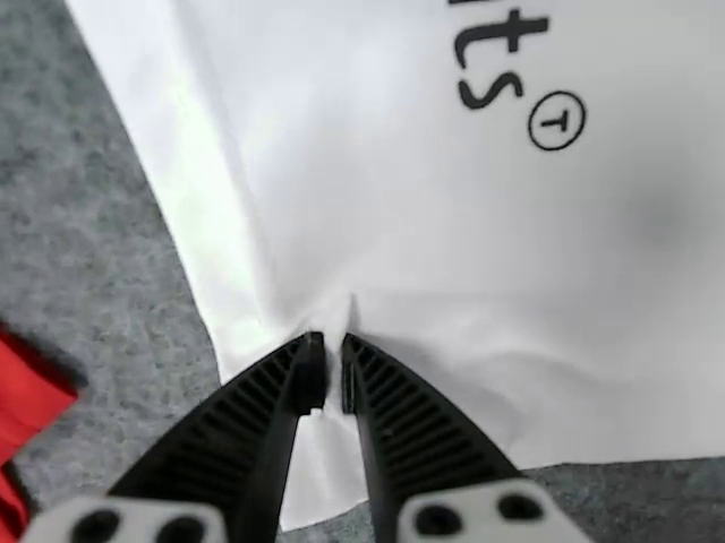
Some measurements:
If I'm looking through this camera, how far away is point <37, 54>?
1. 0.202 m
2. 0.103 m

2. 0.103 m

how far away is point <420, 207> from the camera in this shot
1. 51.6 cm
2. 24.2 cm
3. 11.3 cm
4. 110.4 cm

3. 11.3 cm

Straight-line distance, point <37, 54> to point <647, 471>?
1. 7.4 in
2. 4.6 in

1. 7.4 in

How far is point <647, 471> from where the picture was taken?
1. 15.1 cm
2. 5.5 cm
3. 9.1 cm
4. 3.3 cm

1. 15.1 cm

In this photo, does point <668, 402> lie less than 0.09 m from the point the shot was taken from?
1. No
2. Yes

1. No

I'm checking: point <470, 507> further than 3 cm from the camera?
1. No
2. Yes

2. Yes

